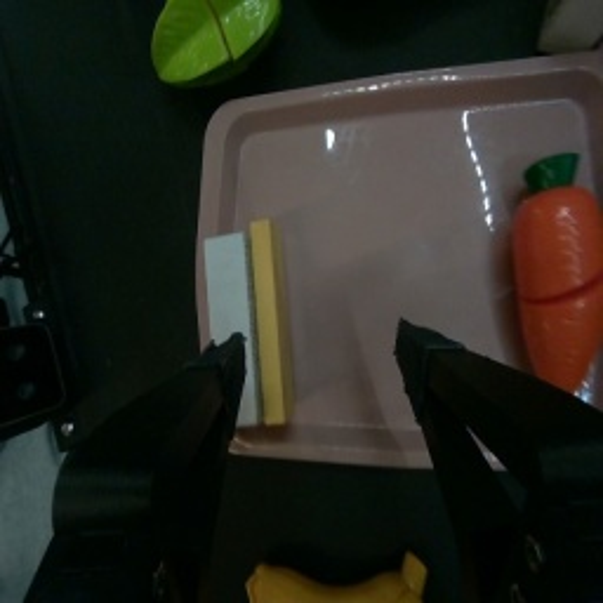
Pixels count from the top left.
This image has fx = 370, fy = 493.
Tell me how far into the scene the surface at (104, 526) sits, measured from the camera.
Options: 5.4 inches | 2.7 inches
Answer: 2.7 inches
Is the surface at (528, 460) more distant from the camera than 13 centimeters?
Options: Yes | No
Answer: No
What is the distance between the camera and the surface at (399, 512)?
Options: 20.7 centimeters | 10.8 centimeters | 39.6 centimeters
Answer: 20.7 centimeters
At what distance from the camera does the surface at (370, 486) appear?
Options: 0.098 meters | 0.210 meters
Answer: 0.210 meters
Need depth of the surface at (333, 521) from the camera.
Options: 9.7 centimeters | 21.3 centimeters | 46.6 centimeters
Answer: 21.3 centimeters
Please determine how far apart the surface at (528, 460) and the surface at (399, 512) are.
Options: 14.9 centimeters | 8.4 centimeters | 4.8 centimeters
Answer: 14.9 centimeters
